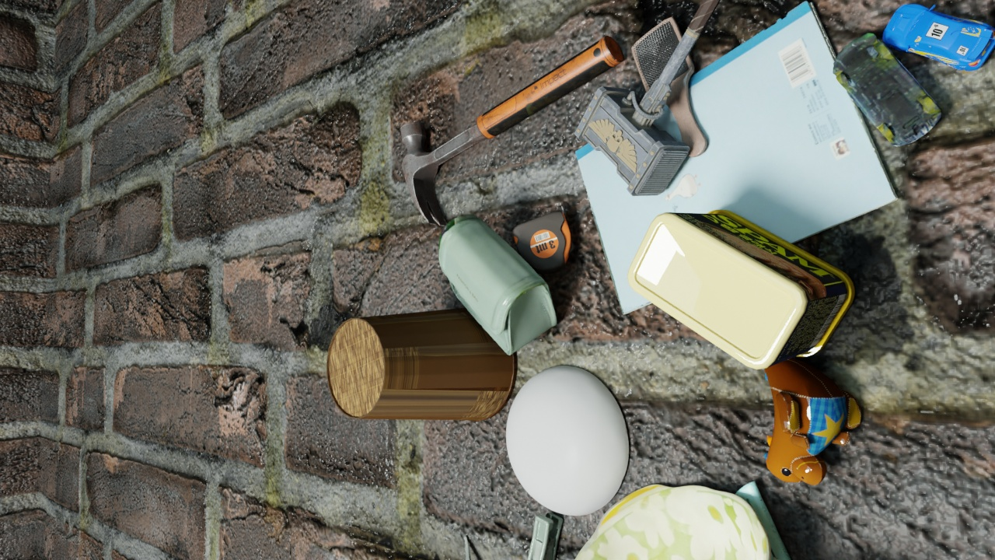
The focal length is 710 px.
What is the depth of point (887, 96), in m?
0.510
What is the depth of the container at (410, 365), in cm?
76.5
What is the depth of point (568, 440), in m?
0.691
